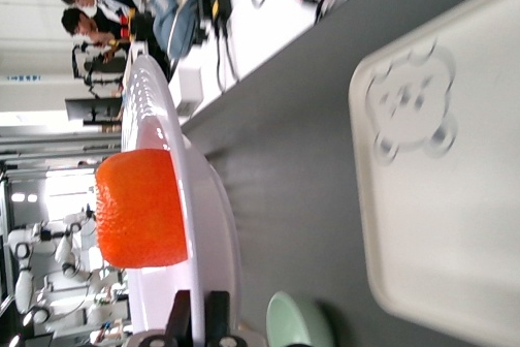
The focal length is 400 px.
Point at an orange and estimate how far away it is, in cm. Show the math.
Position in the image: (140, 233)
Edges: (131, 151), (144, 266)
Apparent size = √((144 − 131)² + (266 − 151)²) = 116 px
Real size ≈ 5.8 cm
Depth = focal length × real size ÷ apparent size = 400 × 5.8 ÷ 116 = 20.0 cm
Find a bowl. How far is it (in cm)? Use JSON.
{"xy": [285, 316], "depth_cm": 59.7}
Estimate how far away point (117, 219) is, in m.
0.189
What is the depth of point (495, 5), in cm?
29.5
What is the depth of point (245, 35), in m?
0.791
